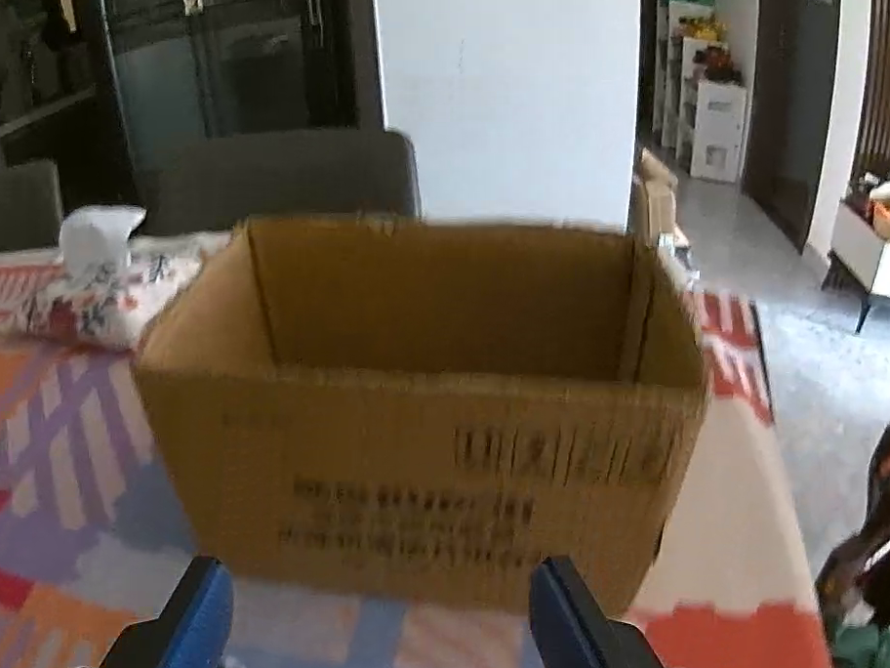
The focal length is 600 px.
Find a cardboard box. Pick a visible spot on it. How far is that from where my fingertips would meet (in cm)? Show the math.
Where the fingertips would meet: at (386, 570), depth ≈ 12.9 cm
Cardboard box: at (380, 407), depth ≈ 21.8 cm
Ahead = object depth - fingertip depth = 21.8 - 12.9 = 8.9 cm
Right of the fingertips ≈ -0.1 cm
Down from the fingertips ≈ -3.5 cm
Total distance = √(ahead² + right² + down²) = √(8.9² + (-0.1)² + (-3.5)²) = 9.6 cm
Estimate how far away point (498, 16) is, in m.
1.12
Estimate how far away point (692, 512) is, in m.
0.33
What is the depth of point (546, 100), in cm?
121.9
